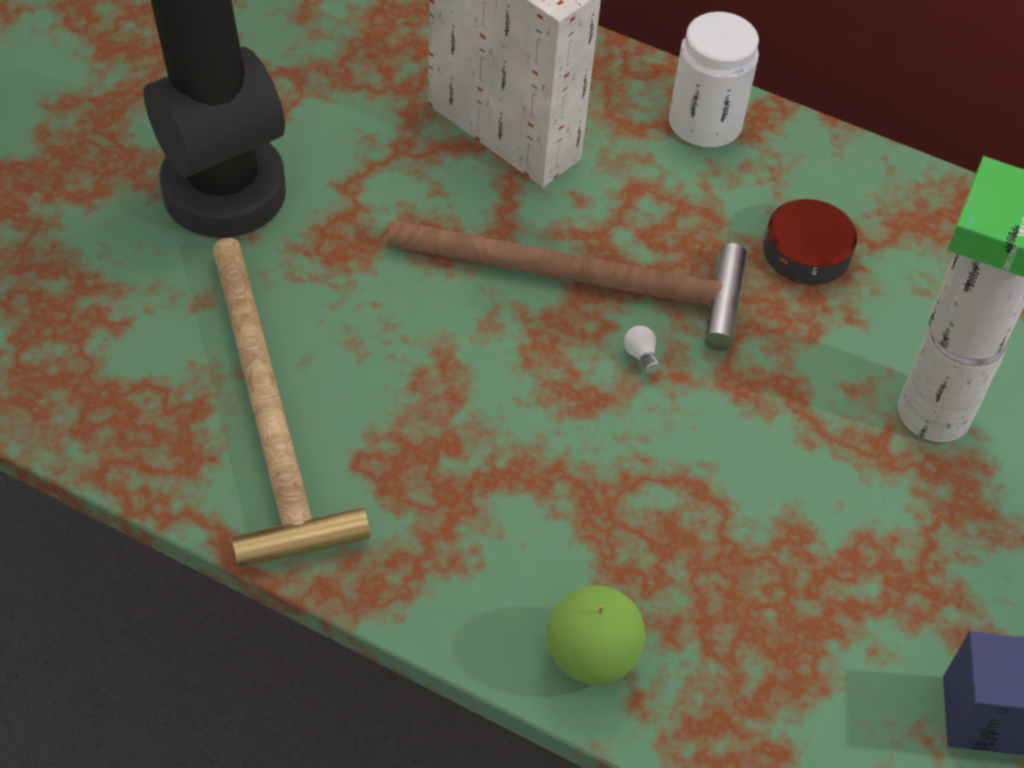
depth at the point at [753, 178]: 1.66 m
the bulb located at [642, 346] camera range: 1.49 m
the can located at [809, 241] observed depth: 1.56 m
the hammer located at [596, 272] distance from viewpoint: 1.54 m
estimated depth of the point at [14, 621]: 2.27 m
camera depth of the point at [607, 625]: 1.27 m
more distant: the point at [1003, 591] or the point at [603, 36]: the point at [603, 36]
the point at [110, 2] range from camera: 1.76 m
